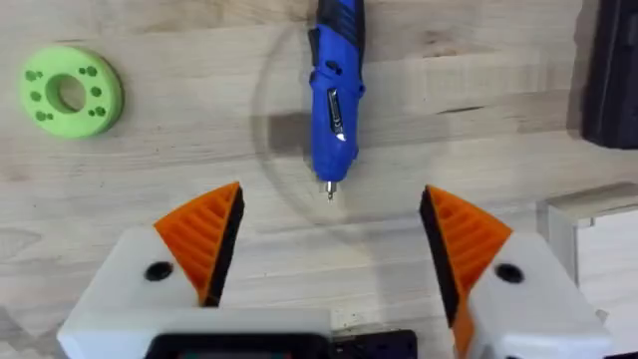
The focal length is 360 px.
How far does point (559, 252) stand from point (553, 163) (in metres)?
0.109

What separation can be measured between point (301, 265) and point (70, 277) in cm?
27.0

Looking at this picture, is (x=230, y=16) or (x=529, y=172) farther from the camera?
(x=529, y=172)

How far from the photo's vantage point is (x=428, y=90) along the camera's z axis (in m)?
0.393

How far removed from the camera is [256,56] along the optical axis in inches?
14.69

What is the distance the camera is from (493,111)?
40.3 centimetres

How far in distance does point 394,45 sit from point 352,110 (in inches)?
3.42

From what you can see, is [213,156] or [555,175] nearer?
[213,156]

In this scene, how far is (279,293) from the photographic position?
1.468 ft

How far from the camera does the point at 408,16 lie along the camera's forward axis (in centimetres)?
37.2

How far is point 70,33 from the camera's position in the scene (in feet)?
1.170

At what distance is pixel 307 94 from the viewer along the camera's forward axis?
0.386 meters

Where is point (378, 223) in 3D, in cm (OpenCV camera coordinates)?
(6.4, 5.9, 43.1)

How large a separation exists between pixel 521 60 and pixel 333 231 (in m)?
0.279

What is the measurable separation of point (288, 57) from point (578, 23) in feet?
1.009

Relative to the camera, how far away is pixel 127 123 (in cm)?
38.2

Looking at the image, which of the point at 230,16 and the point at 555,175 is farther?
the point at 555,175

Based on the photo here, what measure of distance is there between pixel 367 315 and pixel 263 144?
25.4cm

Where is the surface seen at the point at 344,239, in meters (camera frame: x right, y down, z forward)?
(0.025, 0.078, 0.433)

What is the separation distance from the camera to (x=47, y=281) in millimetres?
425

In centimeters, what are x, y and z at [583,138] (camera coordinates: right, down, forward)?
(29.5, -4.1, 41.4)
